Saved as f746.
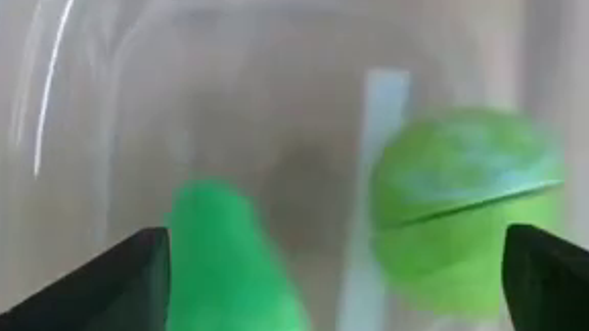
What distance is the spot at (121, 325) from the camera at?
8.2 cm
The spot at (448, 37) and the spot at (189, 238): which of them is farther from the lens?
the spot at (448, 37)
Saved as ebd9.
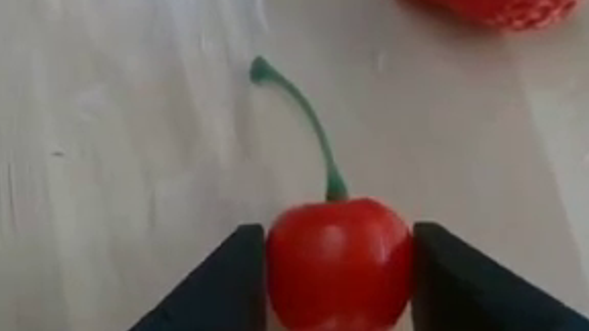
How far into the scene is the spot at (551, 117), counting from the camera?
12.6 cm
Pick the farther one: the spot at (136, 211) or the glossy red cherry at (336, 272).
the spot at (136, 211)
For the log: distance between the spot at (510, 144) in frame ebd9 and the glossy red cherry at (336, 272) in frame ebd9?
4.9 cm
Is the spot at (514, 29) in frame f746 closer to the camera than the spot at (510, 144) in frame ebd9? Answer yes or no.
no
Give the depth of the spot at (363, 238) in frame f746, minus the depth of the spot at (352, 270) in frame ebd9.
10.2 cm
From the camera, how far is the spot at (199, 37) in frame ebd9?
13.0 cm
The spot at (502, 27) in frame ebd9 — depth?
12.1 cm
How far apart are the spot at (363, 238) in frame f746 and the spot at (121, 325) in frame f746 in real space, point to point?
12.3 cm
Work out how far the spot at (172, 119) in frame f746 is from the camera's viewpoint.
18.6 cm
